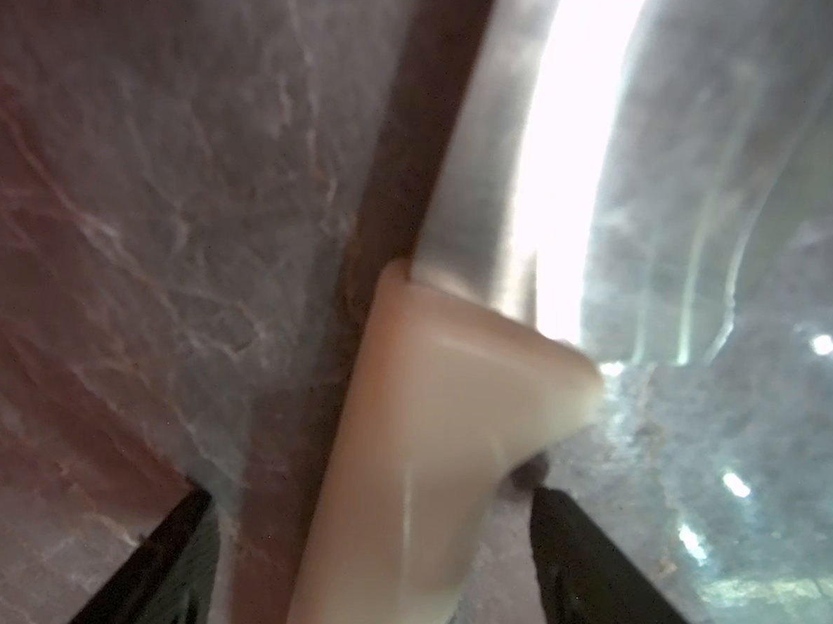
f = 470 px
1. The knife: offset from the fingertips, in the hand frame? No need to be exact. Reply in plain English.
Relative to the gripper's fingertips, the knife is positioned 34 millimeters to the right, 67 millimeters up and 3 millimeters back.
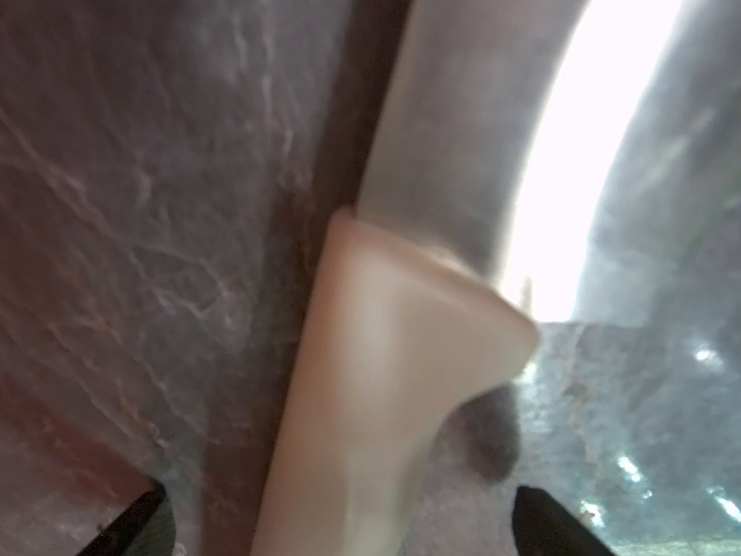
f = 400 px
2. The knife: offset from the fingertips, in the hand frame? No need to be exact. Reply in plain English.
Relative to the gripper's fingertips, the knife is positioned 20 millimeters to the right, 64 millimeters up and 2 millimeters back.
